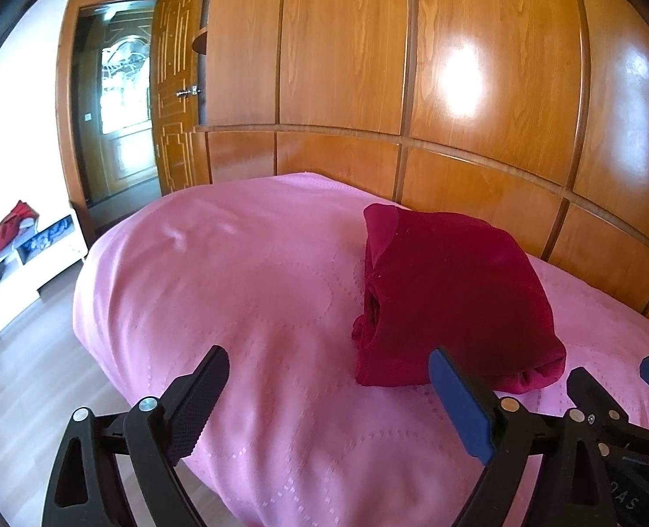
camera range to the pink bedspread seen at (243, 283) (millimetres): 303
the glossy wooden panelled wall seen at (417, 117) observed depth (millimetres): 507
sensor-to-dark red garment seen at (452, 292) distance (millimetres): 222
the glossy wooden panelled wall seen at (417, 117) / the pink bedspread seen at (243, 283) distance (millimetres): 505
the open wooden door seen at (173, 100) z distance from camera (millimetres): 1362
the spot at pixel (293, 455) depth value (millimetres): 149
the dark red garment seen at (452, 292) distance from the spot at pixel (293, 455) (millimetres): 190
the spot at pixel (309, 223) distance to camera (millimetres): 451
